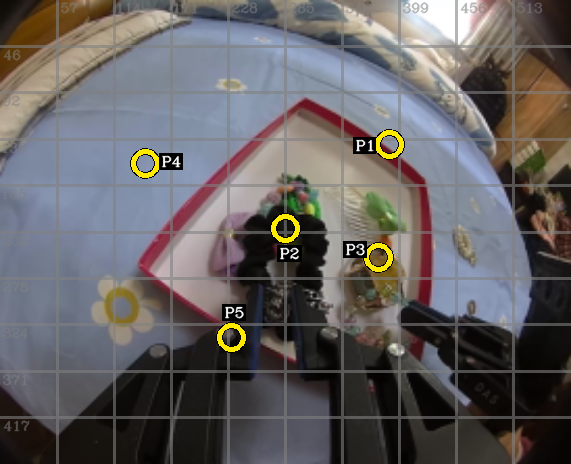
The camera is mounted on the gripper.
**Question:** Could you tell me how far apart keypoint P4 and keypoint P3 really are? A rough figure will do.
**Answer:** Approx. 223 mm

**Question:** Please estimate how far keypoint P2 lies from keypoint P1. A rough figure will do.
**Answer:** Approx. 305 mm

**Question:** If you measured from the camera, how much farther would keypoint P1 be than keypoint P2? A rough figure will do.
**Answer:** Approx. 180 mm

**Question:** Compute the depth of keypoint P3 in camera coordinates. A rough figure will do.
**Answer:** Approx. 172 mm

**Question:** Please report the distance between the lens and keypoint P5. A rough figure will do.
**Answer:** Approx. 74 mm

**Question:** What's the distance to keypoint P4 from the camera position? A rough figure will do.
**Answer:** Approx. 170 mm

